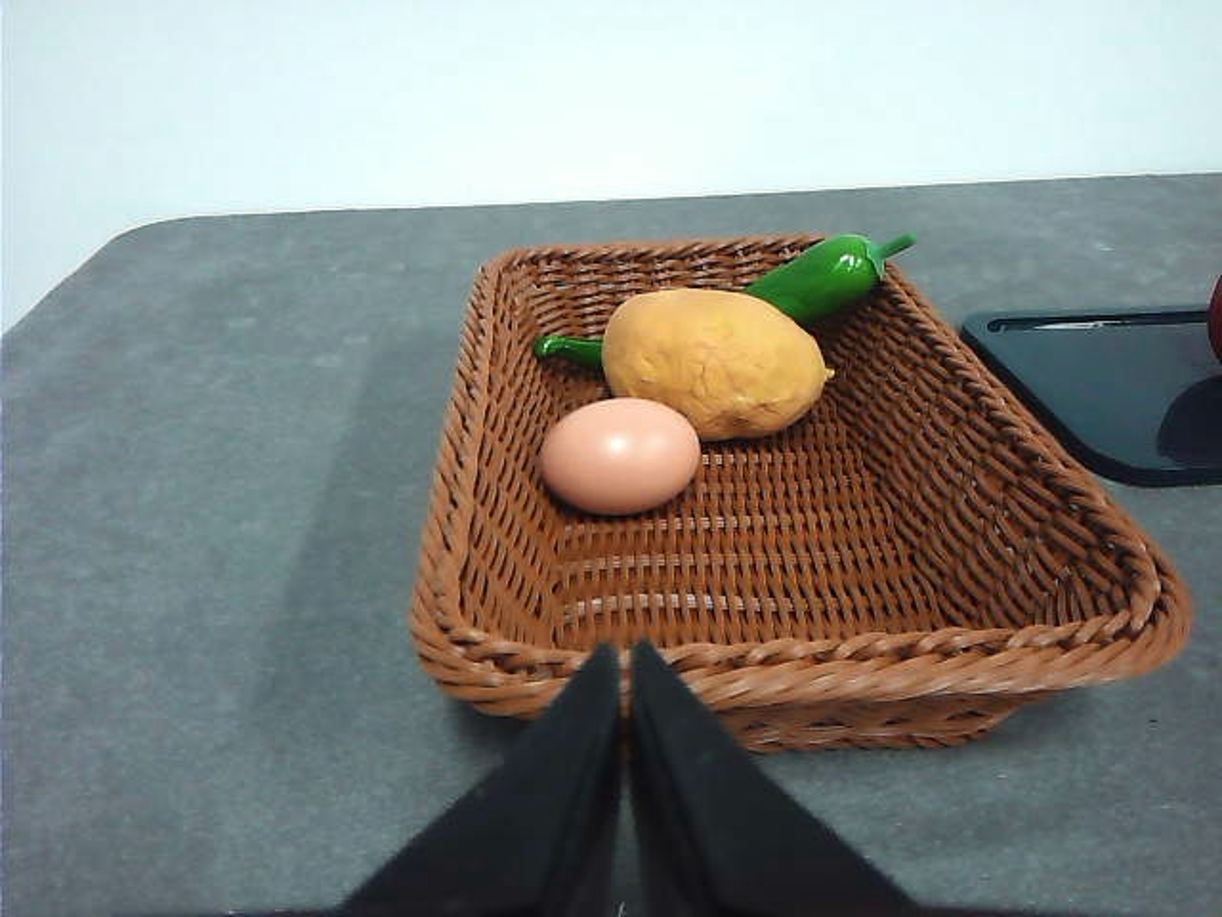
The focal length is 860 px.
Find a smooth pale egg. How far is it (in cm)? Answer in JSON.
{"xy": [621, 455], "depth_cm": 31.2}
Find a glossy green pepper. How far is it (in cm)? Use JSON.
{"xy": [820, 279], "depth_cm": 39.3}
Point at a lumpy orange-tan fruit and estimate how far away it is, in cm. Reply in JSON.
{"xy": [715, 358], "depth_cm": 33.9}
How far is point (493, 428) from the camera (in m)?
0.303
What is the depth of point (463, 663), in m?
0.202
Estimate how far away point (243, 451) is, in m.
0.395
